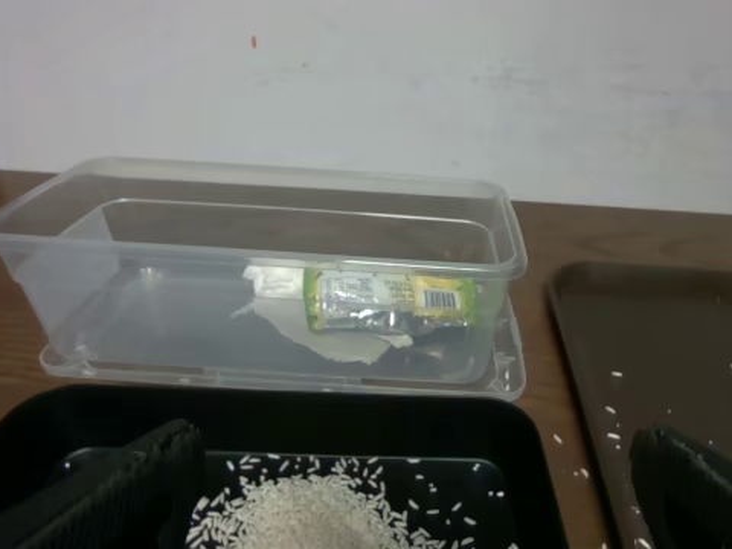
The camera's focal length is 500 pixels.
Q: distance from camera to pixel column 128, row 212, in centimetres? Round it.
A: 42 centimetres
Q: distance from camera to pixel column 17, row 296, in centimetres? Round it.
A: 43 centimetres
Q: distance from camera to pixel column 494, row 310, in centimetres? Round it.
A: 29 centimetres
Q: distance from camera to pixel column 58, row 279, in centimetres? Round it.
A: 31 centimetres
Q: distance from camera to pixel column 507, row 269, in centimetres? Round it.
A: 27 centimetres
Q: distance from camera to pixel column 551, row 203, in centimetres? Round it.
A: 60 centimetres
